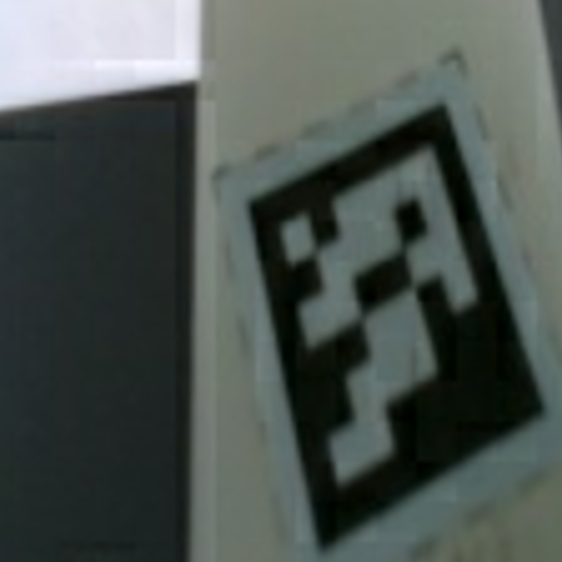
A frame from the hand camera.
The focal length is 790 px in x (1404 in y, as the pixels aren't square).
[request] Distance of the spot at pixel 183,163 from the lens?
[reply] about 19.5cm
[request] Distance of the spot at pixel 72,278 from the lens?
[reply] about 20.3cm
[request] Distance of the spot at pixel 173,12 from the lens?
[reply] about 14.8cm
